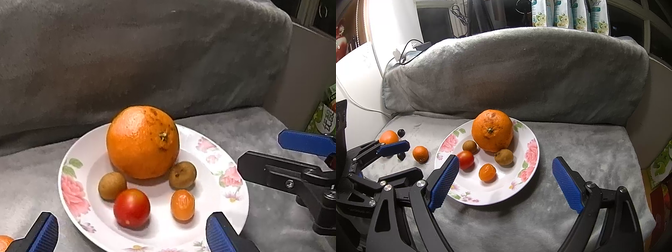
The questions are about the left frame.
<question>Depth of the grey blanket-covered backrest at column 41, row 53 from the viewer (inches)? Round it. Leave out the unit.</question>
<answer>8</answer>
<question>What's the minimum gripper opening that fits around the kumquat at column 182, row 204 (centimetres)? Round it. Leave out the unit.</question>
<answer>2</answer>
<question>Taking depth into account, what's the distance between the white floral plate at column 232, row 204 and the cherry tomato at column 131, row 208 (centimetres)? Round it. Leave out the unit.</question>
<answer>10</answer>
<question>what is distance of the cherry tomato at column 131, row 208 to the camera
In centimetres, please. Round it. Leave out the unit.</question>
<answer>20</answer>
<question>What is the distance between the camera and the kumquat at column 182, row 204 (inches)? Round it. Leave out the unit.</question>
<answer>8</answer>
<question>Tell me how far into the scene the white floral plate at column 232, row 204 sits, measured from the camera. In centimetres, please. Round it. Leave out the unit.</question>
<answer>21</answer>
